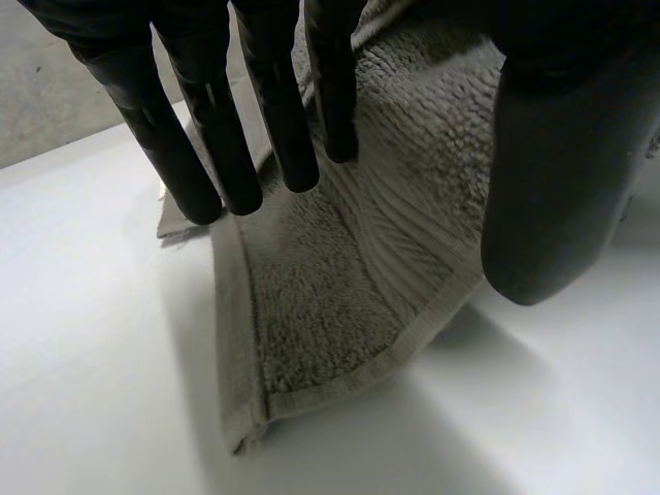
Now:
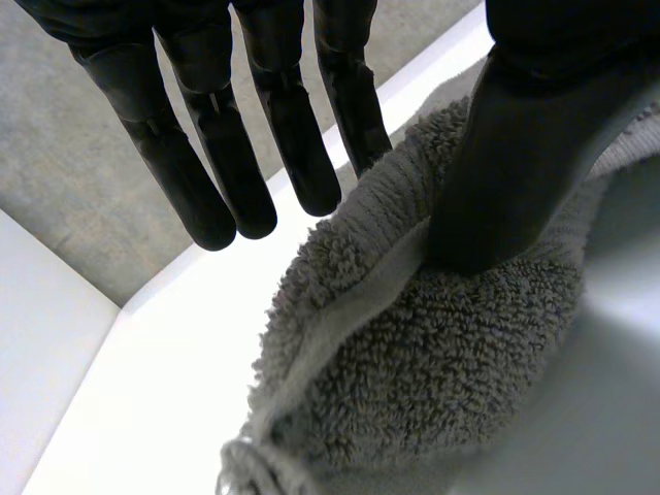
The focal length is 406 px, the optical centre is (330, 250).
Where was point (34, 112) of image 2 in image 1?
out of view
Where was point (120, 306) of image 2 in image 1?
out of view
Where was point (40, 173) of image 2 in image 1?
out of view
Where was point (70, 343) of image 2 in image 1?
out of view
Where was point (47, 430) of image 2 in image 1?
out of view
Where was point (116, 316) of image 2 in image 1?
out of view
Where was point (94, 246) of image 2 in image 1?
out of view
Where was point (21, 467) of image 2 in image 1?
out of view
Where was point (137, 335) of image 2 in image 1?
out of view
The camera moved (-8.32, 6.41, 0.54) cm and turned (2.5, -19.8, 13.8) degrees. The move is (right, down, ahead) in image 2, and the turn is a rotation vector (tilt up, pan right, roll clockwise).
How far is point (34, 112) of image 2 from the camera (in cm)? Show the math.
Same point in image 1: out of view, so can't triangulate
Depth ≈ 58.2 cm
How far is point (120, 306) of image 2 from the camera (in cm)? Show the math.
Same point in image 1: out of view, so can't triangulate
Depth ≈ 69.1 cm
